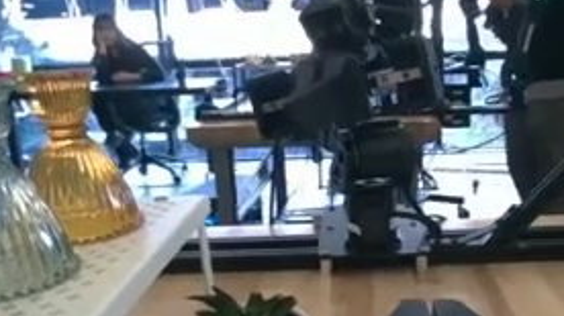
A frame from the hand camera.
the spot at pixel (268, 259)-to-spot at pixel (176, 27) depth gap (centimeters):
333.6
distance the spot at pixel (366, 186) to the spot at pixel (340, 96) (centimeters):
18.8
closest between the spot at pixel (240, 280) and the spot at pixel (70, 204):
spot at pixel (70, 204)
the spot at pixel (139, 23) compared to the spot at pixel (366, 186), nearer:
spot at pixel (366, 186)
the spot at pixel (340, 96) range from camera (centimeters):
59.6
